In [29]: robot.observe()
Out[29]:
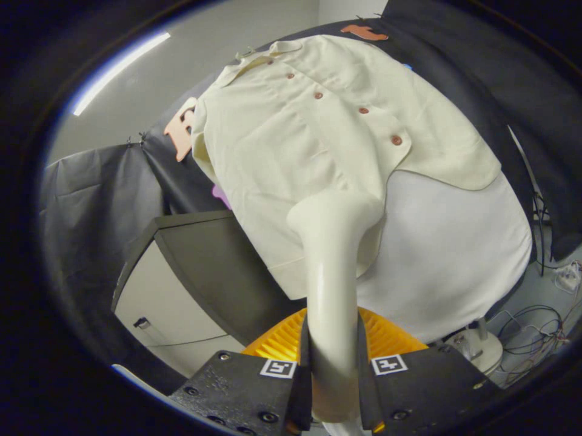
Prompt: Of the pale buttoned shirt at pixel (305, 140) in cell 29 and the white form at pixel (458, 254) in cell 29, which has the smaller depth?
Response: The white form.

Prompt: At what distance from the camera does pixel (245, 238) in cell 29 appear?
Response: 0.306 m.

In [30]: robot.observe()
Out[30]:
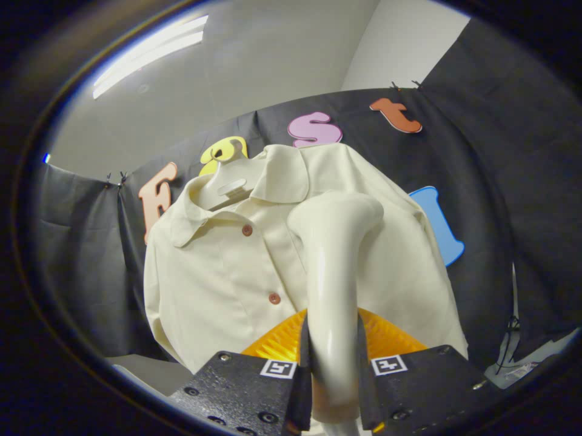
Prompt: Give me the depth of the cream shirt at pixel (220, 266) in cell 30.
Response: 0.233 m.

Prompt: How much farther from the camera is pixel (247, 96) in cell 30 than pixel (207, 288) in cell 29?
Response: 1.479 m.

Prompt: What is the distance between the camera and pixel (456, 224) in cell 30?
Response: 0.486 m.

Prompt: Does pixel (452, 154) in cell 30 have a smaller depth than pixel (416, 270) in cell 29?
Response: No.

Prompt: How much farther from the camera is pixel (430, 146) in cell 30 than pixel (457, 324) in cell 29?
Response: 0.454 m.

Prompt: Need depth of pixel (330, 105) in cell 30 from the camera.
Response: 0.763 m.

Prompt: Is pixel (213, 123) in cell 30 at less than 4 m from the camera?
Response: Yes.

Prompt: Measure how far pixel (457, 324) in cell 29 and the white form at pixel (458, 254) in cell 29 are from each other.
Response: 0.120 m.

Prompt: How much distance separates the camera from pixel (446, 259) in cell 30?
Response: 0.460 m.

